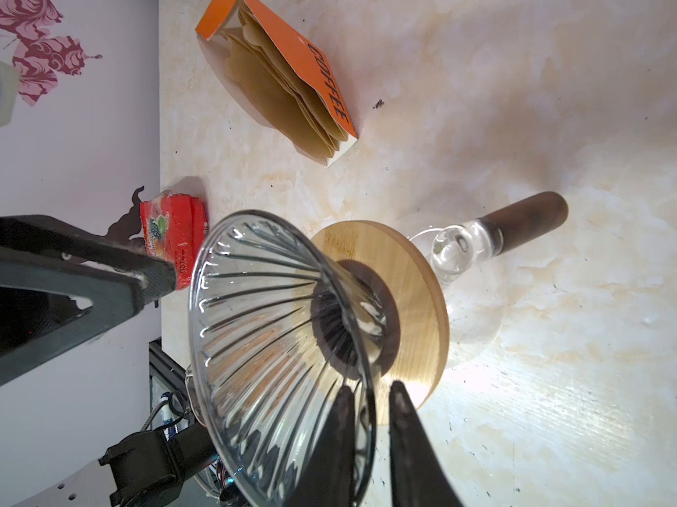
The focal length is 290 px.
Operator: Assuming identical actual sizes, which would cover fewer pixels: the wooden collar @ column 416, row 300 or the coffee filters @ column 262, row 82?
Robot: the coffee filters
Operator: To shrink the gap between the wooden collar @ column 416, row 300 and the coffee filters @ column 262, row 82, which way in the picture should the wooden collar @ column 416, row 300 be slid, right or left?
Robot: left
